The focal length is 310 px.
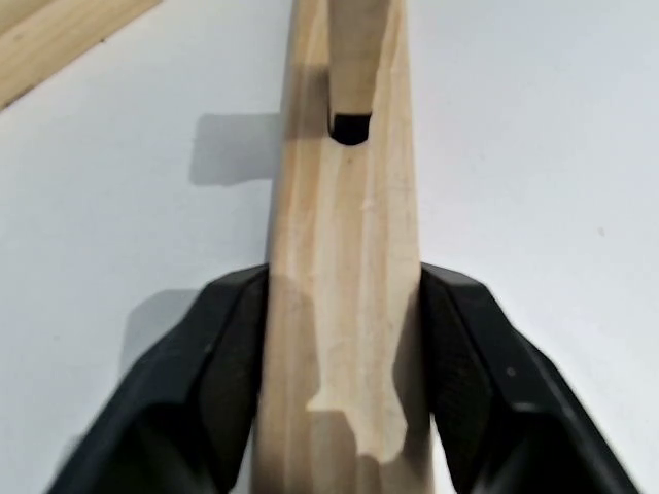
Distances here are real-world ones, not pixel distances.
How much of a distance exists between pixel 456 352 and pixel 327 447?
3.8 cm

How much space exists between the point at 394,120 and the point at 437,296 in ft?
0.209

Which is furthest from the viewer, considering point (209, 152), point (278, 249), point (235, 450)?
point (209, 152)

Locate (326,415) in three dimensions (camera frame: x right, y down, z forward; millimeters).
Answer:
(-2, 37, 76)

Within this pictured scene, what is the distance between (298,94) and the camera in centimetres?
10.9

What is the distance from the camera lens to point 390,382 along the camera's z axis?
0.079 metres

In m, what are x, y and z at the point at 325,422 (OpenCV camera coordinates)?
(-0.002, 0.039, 0.076)

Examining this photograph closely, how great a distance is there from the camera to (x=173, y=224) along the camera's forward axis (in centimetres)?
11.1

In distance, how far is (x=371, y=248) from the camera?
91mm

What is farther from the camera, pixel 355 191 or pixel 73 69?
pixel 73 69

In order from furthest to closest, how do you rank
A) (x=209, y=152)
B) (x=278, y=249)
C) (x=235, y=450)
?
(x=209, y=152)
(x=278, y=249)
(x=235, y=450)

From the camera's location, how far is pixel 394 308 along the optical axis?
0.085 metres

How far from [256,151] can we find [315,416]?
9.4 centimetres

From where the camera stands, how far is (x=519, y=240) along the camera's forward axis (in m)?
0.112

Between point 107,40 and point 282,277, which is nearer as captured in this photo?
point 282,277

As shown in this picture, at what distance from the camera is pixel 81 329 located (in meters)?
0.099

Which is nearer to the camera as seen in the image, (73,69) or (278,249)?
(278,249)

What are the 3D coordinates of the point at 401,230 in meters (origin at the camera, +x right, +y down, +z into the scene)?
(0.020, -0.010, 0.094)

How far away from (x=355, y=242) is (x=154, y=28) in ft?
0.456

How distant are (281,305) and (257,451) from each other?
0.115 ft

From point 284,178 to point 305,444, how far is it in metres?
0.074

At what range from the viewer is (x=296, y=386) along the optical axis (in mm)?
78

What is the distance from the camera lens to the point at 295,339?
0.082 m
